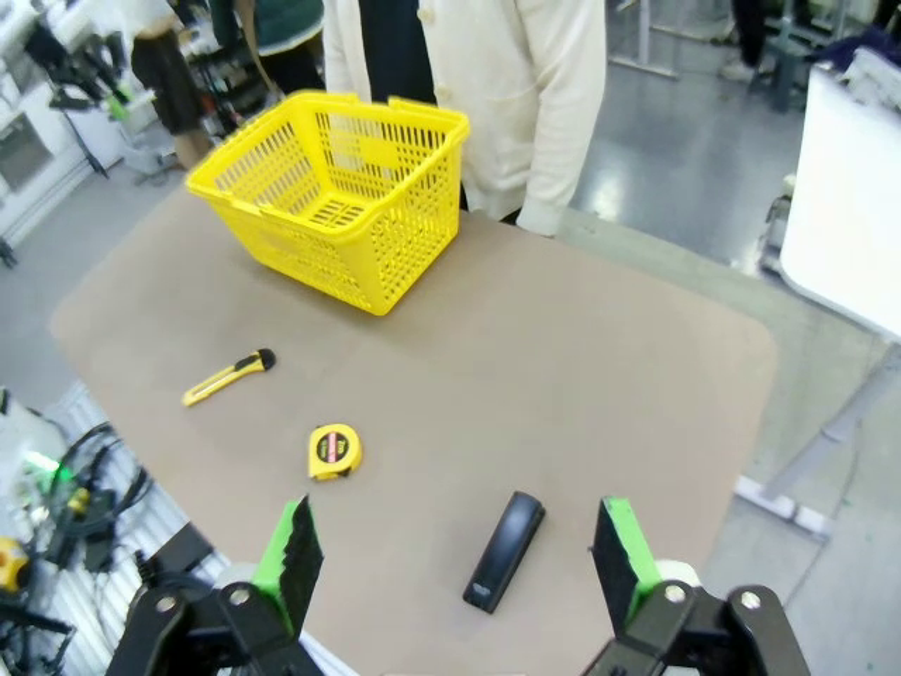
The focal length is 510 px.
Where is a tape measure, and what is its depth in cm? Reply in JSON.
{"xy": [335, 449], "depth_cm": 54.7}
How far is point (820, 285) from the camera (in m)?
0.615
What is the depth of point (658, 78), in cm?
279.1
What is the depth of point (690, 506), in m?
0.469
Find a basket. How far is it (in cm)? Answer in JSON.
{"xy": [335, 189], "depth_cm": 84.0}
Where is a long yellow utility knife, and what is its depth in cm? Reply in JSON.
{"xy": [261, 359], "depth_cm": 65.0}
